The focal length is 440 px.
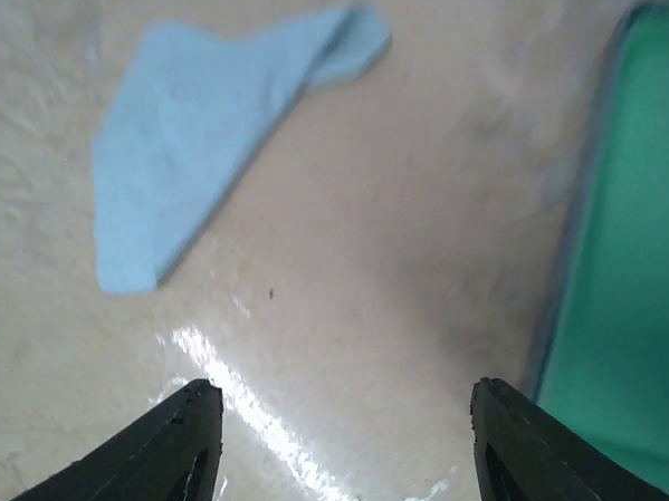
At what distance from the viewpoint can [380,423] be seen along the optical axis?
16.6 cm

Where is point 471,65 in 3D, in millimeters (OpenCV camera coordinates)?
(55, -74, 172)

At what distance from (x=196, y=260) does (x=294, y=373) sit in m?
0.07

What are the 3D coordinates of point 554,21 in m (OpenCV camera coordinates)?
(0.085, -0.089, 0.166)

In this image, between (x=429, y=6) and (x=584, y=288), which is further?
(x=429, y=6)

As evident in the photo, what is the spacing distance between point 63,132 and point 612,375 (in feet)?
0.86

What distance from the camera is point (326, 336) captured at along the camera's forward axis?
0.574ft

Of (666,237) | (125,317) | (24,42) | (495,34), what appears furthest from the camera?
(24,42)

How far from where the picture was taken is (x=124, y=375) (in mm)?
195

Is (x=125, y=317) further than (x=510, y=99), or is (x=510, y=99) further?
(x=125, y=317)

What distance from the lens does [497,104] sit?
16.8 centimetres

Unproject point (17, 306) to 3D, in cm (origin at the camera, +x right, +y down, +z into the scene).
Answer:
(-15.4, 2.7, 21.3)

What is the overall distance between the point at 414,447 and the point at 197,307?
4.17 inches

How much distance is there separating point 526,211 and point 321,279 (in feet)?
0.27

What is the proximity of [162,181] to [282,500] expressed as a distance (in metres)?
0.14

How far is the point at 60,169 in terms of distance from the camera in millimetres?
215

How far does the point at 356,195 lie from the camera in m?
0.18

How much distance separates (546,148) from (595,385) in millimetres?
87

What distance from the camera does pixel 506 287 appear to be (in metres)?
0.16

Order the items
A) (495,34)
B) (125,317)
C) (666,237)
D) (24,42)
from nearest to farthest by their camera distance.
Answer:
(666,237), (495,34), (125,317), (24,42)

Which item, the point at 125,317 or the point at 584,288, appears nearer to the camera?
the point at 584,288

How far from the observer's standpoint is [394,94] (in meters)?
0.18

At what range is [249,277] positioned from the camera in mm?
185
